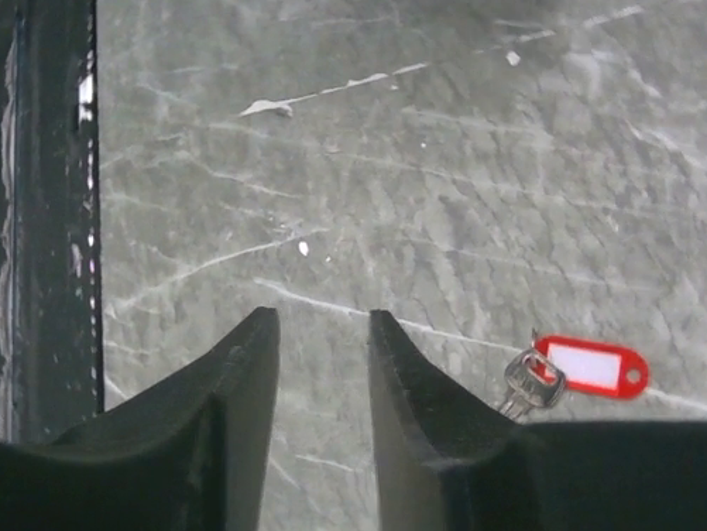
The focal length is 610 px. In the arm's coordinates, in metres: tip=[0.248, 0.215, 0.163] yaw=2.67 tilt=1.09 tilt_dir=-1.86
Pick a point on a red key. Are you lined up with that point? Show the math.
Red key: at (586, 370)
Where the gripper would land if lowered vertically: (439, 346)
Offset right in the image: about 0.065 m
Offset up in the image: about -0.012 m
Image right, in the arm's axes = (cos(yaw), sin(yaw)) = (cos(2.67), sin(2.67)) = (-0.891, 0.454)
Image up, in the arm's axes = (-sin(yaw), cos(yaw)) = (-0.454, -0.891)
Move = offset right * image right + offset up * image up = 0.065 * (-0.891, 0.454) + (-0.012) * (-0.454, -0.891) = (-0.052, 0.040) m
Target = tip + move = (0.248, 0.215) + (-0.052, 0.040) = (0.196, 0.255) m
Distance to move = sqrt((-0.052)^2 + 0.040^2) = 0.066 m
Lined up (within 0.02 m)? 0.066 >= 0.02, so no
